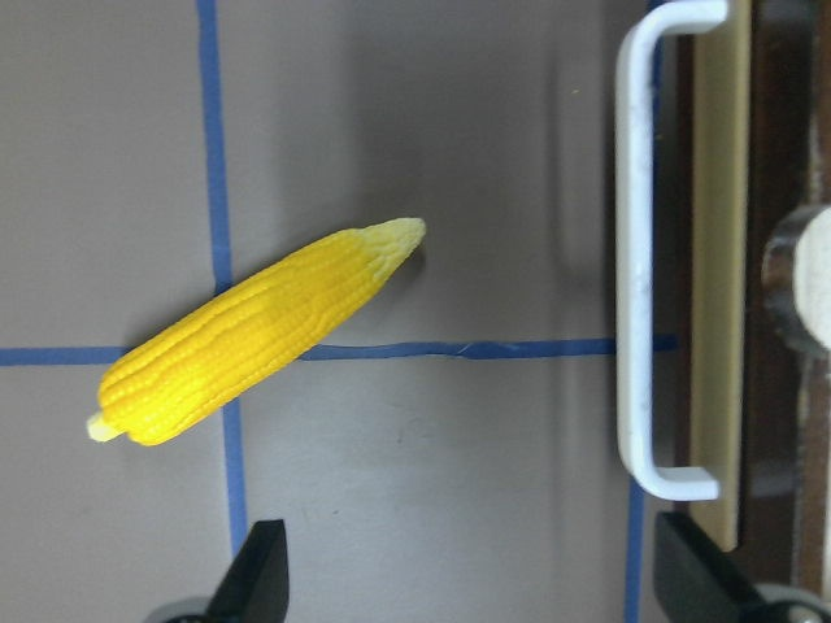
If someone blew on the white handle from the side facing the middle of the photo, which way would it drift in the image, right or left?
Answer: right
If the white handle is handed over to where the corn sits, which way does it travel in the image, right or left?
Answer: left
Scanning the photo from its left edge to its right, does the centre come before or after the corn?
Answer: after
